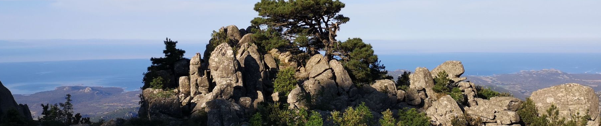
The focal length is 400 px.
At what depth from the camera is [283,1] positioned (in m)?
52.0

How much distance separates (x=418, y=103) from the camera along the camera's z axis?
4312 cm

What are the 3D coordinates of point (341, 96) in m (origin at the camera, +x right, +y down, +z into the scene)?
(4.11, 3.38, 40.48)

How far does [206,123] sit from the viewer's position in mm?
32445

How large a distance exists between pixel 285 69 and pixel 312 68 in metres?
5.56

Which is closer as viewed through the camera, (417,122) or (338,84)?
(417,122)

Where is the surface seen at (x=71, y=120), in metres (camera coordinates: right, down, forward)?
(-21.04, 5.27, 36.98)

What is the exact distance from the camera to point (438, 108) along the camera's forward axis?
130 ft

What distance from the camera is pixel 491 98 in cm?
4507

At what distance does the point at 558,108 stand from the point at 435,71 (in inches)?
554

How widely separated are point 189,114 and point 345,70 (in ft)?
57.2

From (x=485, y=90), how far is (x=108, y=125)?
4372cm

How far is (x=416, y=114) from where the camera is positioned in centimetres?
3548

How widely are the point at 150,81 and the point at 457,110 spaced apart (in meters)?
30.7

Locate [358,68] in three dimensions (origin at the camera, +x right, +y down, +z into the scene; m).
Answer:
(6.73, 0.66, 47.25)

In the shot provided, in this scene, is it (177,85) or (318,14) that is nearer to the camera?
(177,85)

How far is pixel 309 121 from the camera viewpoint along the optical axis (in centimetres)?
2747

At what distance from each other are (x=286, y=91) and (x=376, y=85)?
11.6m

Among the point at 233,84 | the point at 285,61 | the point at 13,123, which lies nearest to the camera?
the point at 13,123

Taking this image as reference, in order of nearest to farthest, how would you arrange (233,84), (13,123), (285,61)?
1. (13,123)
2. (233,84)
3. (285,61)

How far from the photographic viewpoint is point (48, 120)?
33.0m

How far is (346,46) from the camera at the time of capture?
1972 inches

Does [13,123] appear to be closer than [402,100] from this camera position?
Yes
